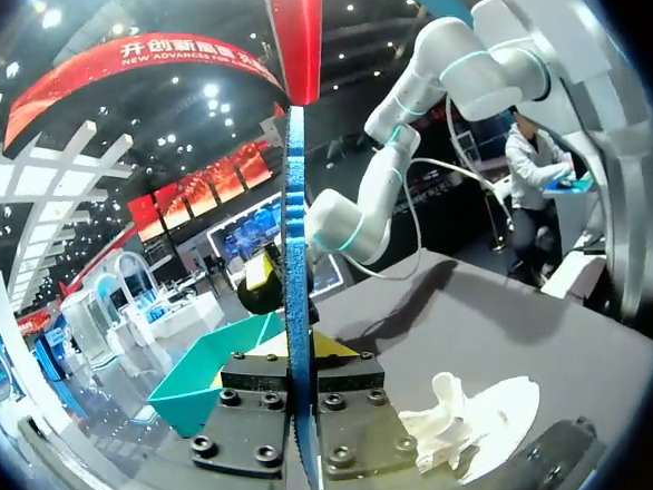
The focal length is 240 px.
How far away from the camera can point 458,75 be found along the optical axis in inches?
10.18

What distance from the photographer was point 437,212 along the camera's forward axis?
2.451m

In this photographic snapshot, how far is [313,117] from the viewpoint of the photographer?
7.320 feet

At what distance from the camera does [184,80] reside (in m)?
3.085

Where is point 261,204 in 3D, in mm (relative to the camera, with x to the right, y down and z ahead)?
(-1585, -998, 5558)

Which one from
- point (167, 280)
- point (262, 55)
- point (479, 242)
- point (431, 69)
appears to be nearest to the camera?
point (431, 69)

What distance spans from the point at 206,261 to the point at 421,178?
5.206 metres

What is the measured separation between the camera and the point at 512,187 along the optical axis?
126.1 centimetres

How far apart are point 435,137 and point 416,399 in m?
2.806

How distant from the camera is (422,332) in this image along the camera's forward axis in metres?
0.484

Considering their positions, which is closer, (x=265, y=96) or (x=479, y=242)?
(x=479, y=242)

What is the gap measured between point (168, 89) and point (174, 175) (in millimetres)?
2618

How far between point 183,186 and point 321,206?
6.133m

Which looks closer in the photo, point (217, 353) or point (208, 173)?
point (217, 353)

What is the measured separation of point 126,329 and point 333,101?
577.6 centimetres

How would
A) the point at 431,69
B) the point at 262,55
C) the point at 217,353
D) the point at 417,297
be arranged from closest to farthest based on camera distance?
the point at 431,69, the point at 417,297, the point at 217,353, the point at 262,55

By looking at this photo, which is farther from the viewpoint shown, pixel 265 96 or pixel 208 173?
pixel 208 173

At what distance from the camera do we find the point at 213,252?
5459mm

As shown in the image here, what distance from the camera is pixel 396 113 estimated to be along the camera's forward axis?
20.82 inches

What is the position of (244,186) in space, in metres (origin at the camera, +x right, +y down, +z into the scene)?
(-2.013, -1.455, 5.472)

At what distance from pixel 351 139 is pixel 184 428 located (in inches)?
111.17

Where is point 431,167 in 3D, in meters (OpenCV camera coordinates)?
(1.227, -0.892, 2.440)

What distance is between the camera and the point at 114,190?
4.134 meters
